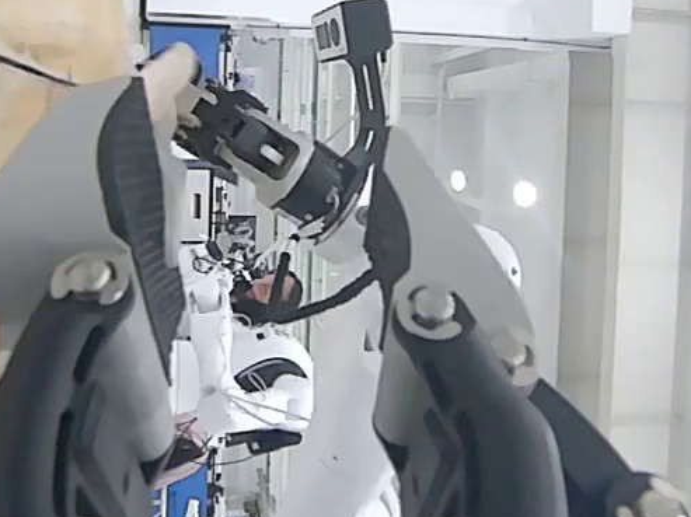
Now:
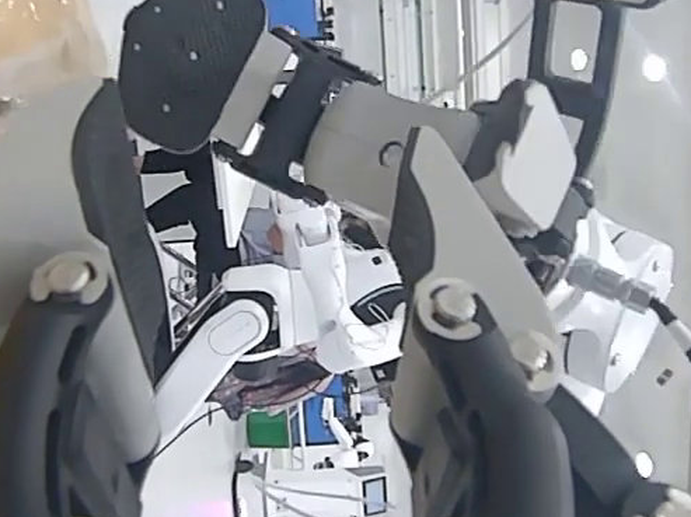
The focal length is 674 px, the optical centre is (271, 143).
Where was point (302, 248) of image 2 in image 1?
[194, 315]
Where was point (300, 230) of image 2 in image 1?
[194, 298]
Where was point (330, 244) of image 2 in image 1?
[220, 312]
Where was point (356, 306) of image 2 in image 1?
[238, 374]
